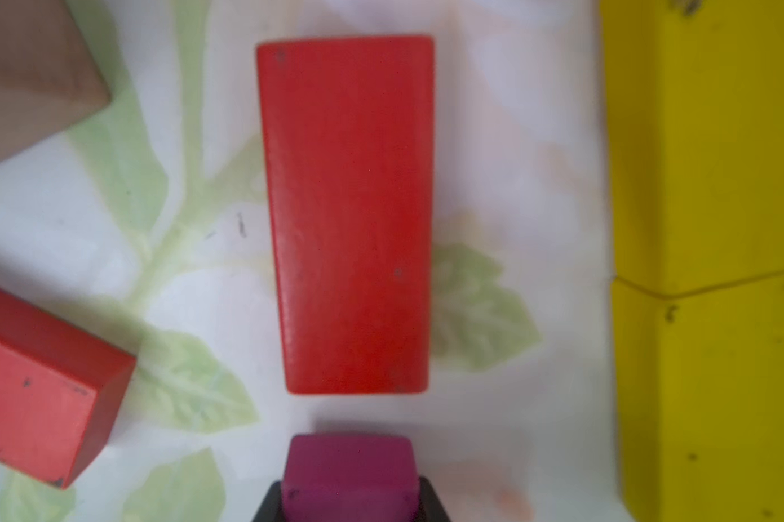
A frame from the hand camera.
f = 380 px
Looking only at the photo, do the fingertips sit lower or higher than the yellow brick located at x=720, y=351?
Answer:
lower
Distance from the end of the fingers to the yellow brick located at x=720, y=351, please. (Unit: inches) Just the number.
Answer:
3.3
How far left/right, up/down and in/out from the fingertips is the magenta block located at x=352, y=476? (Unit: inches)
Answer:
0.0 right / 0.6 up / 0.3 back
